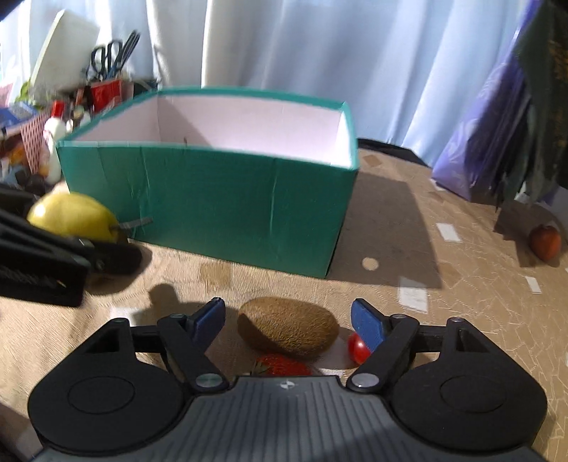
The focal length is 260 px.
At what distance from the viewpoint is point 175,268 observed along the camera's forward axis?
0.23m

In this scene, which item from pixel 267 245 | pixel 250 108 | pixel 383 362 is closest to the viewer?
pixel 383 362

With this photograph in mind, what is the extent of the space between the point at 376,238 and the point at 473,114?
0.27 metres

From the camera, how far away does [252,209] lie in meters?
0.19

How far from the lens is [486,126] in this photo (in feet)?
0.99

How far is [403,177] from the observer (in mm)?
408

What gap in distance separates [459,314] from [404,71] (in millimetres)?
490

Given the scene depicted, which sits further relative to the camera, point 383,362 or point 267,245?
point 267,245

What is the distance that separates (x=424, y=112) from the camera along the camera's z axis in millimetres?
487

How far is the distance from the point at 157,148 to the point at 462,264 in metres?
0.34

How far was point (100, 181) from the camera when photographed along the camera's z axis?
195 mm

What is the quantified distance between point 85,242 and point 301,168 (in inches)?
5.22

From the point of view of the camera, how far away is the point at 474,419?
0.04 metres

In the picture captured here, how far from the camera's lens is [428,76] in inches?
17.05

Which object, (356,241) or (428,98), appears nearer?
(356,241)

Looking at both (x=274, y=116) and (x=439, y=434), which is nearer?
(x=439, y=434)

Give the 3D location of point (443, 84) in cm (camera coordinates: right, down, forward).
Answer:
(33.4, -33.3, 42.3)

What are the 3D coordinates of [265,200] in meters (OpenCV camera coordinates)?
(-0.016, -0.028, 0.187)

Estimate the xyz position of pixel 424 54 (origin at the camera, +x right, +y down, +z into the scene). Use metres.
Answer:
(0.287, -0.390, 0.400)

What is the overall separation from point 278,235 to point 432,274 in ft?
0.58

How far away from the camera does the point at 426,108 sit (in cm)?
47.9

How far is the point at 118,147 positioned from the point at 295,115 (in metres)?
0.24

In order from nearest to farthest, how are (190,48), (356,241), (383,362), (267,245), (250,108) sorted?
(383,362)
(267,245)
(356,241)
(250,108)
(190,48)
